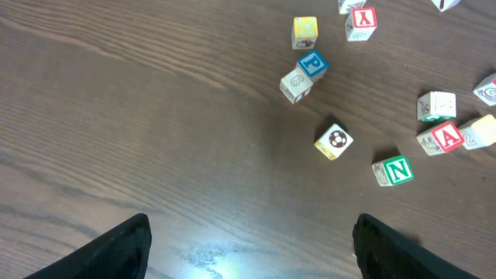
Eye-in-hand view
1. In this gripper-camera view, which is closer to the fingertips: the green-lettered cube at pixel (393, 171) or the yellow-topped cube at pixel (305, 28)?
the green-lettered cube
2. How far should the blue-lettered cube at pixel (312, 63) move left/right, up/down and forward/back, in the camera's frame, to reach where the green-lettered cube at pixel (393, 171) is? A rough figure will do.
right: 0.09 metres, then down: 0.14 metres, then back: 0.03 metres
